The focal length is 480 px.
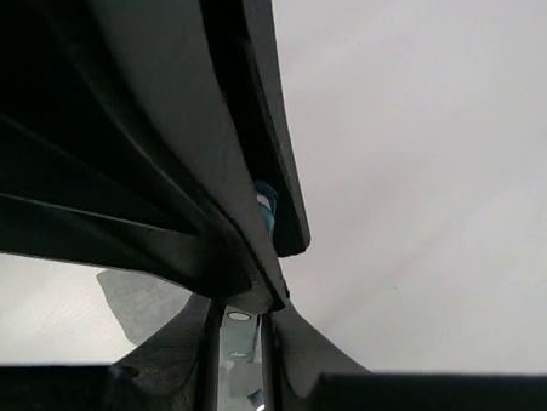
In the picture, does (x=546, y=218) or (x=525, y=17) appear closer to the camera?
(x=546, y=218)

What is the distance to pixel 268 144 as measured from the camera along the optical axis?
3.18 inches

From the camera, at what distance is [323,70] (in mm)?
491

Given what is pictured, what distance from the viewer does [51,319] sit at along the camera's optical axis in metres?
0.409

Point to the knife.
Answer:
[240, 344]

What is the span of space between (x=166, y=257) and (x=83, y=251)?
0.050 feet

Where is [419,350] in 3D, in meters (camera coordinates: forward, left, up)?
(0.386, -0.118, -0.119)

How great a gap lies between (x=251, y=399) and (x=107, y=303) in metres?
0.155

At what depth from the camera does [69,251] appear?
3.32 inches

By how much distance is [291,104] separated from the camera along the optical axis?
1.569ft

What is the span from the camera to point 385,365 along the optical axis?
15.10 inches

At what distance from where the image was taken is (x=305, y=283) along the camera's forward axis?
0.411 metres

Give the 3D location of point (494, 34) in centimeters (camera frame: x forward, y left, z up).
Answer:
(49.8, -22.3, 17.3)

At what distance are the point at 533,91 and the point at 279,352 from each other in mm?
478

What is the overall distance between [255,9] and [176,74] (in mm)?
26

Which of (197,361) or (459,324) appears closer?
(197,361)

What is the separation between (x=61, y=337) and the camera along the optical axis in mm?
403

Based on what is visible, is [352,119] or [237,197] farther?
[352,119]
